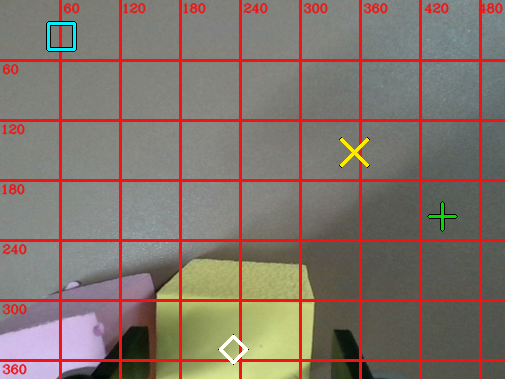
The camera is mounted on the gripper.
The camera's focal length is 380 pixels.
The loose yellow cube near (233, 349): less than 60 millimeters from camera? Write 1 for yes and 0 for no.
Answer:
0
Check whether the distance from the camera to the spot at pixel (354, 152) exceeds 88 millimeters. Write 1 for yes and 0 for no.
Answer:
1
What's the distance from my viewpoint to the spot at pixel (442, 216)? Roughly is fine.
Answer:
Close to 190 millimeters.
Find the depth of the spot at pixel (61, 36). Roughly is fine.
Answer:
Approximately 203 millimeters.
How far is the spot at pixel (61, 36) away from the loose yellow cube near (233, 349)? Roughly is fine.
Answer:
The distance is about 179 millimeters.
